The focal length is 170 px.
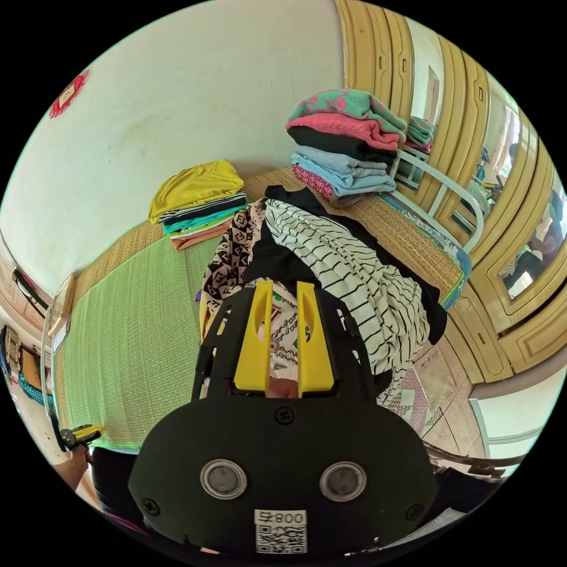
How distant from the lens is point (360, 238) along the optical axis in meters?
0.402

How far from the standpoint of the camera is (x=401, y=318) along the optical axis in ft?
0.754

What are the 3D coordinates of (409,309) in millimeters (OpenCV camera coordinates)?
(226, 40, 243)

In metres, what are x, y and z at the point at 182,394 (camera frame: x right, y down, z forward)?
(-0.219, 0.235, 0.277)

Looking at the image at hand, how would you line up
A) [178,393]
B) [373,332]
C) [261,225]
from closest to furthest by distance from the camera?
[373,332]
[178,393]
[261,225]

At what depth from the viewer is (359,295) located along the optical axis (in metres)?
0.231

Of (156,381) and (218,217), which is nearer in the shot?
(156,381)

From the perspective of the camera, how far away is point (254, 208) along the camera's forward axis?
0.435m

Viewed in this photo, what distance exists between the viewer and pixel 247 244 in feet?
1.316

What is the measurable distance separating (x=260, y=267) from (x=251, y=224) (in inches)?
9.09

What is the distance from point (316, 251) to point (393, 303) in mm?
163

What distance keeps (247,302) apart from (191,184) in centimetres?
57.3

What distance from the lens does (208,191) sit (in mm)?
419

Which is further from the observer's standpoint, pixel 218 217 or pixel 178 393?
pixel 218 217

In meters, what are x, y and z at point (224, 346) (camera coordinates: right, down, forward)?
(-0.027, 0.028, 0.072)

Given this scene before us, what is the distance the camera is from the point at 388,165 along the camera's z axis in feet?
1.566

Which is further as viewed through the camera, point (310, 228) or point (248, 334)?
point (310, 228)

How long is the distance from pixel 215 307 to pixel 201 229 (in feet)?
1.167

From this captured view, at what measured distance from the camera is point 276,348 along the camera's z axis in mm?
237

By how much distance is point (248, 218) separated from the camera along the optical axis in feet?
1.506

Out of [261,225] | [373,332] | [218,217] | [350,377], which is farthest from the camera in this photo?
[218,217]

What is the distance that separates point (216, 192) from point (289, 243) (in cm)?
32.4

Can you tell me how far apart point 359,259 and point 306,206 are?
0.695ft
